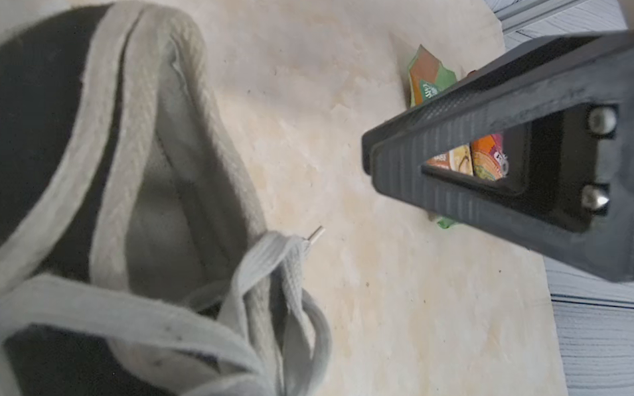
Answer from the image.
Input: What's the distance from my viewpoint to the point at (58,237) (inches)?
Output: 3.0 inches.
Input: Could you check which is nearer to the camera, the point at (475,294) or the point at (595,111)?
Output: The point at (595,111).
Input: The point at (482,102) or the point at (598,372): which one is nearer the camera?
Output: The point at (482,102).
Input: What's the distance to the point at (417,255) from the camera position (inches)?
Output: 14.2 inches.
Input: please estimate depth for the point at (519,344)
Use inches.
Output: 20.6 inches.
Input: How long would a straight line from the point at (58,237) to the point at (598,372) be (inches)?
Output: 30.6 inches.
